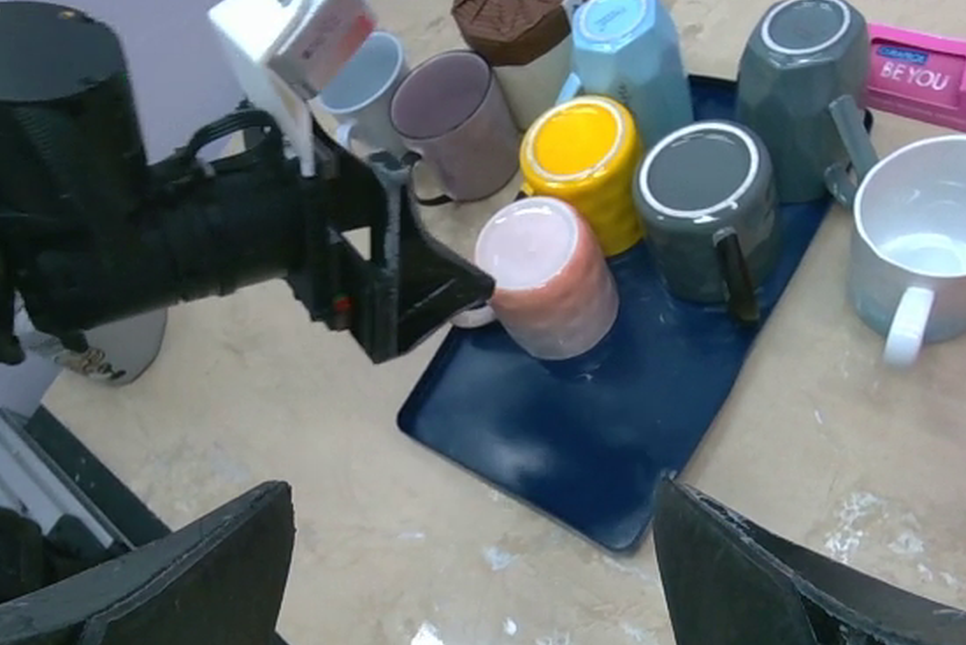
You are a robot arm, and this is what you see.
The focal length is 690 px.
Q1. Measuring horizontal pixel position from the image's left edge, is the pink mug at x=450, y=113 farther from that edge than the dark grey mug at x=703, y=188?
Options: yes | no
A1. no

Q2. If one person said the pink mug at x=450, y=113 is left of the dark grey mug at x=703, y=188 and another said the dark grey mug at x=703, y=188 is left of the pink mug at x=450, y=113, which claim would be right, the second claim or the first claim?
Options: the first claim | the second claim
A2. the first claim

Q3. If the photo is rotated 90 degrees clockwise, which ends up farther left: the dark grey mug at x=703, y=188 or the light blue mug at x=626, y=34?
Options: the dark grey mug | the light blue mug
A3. the dark grey mug

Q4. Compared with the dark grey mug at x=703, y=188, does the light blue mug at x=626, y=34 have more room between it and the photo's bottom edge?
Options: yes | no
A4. yes

